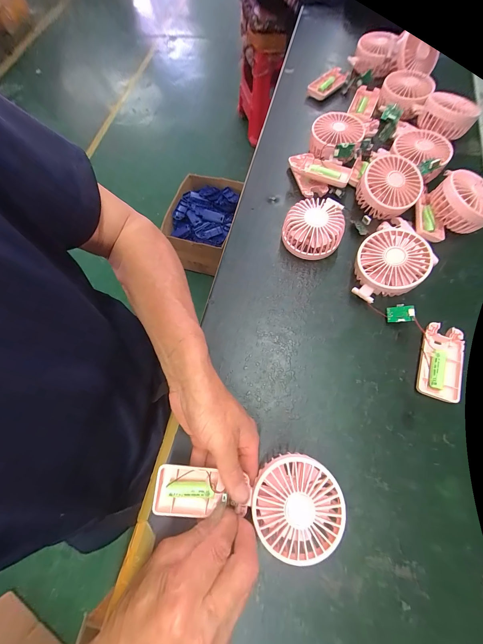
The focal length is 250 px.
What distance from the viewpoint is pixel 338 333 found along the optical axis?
13.48 inches

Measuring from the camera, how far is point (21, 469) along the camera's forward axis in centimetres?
20.2

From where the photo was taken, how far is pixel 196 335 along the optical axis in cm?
27.9

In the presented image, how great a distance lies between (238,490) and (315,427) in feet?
0.385

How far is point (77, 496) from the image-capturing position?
254 mm

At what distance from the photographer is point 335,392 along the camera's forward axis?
317mm

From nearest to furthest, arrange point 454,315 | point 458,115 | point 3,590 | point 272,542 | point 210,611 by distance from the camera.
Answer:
point 210,611 < point 272,542 < point 454,315 < point 458,115 < point 3,590

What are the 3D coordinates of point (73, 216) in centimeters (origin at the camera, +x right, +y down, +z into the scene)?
(-16.4, -10.4, 24.6)

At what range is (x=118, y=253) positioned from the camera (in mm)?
311

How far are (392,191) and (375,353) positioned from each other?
249mm

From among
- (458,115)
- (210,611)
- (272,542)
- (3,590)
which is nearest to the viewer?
(210,611)

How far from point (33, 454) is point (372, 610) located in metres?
0.344

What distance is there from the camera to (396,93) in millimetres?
484

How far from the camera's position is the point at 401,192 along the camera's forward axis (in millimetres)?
378

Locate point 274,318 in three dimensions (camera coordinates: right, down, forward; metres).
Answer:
(0.047, -0.004, 0.355)

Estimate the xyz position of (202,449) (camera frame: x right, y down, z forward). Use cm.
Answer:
(-4.4, 14.2, 28.0)

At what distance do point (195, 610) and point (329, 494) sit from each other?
139 mm

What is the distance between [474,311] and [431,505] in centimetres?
25.4

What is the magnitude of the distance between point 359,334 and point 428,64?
0.583 meters

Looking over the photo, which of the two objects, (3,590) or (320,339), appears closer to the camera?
(320,339)

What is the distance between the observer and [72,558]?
854 millimetres

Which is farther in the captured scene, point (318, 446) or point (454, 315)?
point (454, 315)

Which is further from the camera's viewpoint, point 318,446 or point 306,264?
point 306,264
